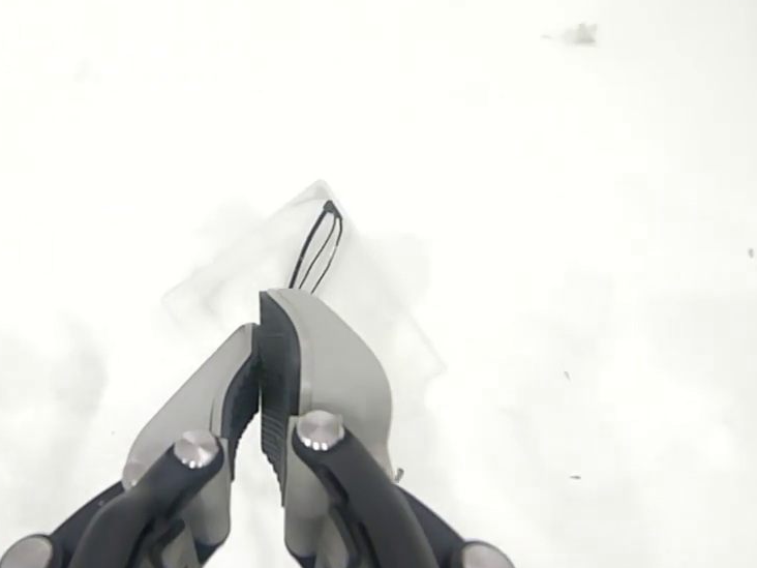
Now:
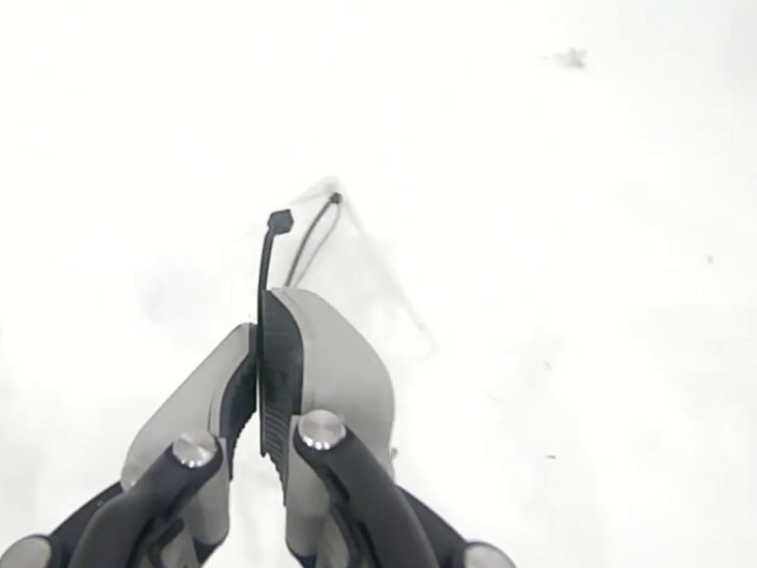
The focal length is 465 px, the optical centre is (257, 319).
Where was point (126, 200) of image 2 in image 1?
[120, 209]
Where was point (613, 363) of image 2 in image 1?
[642, 367]
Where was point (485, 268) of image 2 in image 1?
[496, 268]
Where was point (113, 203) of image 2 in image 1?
[107, 212]
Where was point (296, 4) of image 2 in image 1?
out of view
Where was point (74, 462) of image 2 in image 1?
[82, 475]
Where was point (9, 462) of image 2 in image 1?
[19, 475]
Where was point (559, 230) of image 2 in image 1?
[578, 224]
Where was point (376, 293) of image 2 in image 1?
[380, 297]
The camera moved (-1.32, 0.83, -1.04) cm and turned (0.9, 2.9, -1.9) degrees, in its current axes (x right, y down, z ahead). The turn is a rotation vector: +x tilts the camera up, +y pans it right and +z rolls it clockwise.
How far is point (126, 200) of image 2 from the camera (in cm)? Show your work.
In image 1: (120, 209)
Lens distortion: small
Without the rotation = (120, 209) rotated by (-0.9, -2.9, 1.9) degrees = (98, 210)
Parallax in x = 98 − 126 = -28 px
Pixels from centre = 98 − 257 = -159 px
Depth = (focal length × move right − pixels from centre × move ahead) ÷ parallax = (465 × (-1.32) − (-159) × (-1.04)) ÷ (-28) = (-613.8 − 165.36) ÷ (-28) = -779.16 ÷ (-28) = 27.8 cm
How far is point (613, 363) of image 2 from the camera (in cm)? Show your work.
In image 1: (642, 367)
Lens distortion: small
Without the rotation = (642, 367) rotated by (-0.9, -2.9, 1.9) degrees = (603, 384)
Parallax in y = 384 − 363 = 21 px
Pixels from centre = 384 − 319 = 65 px
Depth = (focal length × move down − pixels from centre × move ahead) ÷ parallax = (465 × 0.83 − 65 × (-1.04)) ÷ 21 = (385.95 − (-67.6)) ÷ 21 = 453.55 ÷ 21 = 21.6 cm
